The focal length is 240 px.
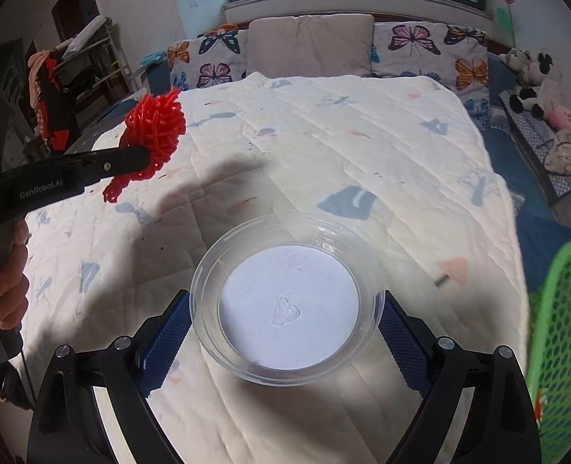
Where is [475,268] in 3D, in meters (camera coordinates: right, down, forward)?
(0.140, 0.028, 0.135)

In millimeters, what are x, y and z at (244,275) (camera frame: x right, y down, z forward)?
(-22, 24, 130)

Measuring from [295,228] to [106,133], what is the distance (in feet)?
2.064

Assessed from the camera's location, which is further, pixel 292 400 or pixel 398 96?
pixel 398 96

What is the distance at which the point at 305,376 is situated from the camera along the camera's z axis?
9.6cm

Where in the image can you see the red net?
(155, 129)

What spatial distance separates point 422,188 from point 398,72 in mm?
869

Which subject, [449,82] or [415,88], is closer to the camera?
[415,88]

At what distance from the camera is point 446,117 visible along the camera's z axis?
0.260 meters

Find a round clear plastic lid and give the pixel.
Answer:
(288, 294)

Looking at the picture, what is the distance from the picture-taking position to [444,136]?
0.763 feet

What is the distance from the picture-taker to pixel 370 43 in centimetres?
70.9

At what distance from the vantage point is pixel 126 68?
126.6cm

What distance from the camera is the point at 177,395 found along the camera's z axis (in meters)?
0.119

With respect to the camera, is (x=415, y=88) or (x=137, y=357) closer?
(x=137, y=357)

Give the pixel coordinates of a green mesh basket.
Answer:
[563,326]

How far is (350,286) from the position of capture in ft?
0.394

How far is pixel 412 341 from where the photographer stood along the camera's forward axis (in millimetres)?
74

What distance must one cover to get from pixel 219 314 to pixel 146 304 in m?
0.093

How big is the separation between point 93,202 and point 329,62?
0.958m
